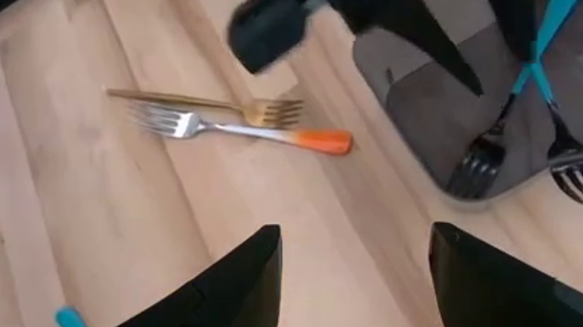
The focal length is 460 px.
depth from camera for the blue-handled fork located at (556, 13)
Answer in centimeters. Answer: 32.2 centimeters.
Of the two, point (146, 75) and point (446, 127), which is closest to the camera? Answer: Going with point (446, 127).
